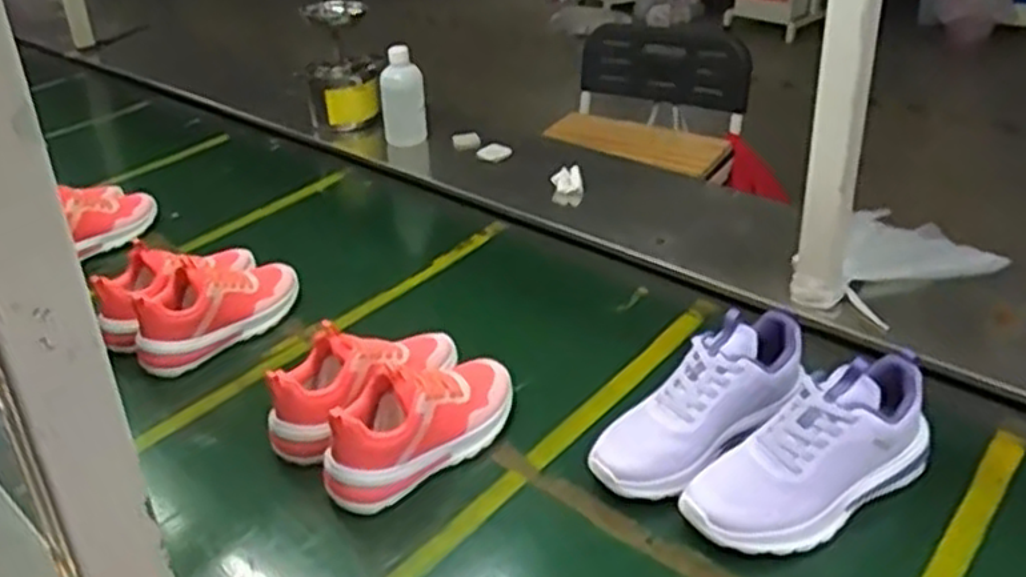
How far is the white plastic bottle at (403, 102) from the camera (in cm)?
161.1
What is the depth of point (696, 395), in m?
0.833
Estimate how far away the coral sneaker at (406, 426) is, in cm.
90.0
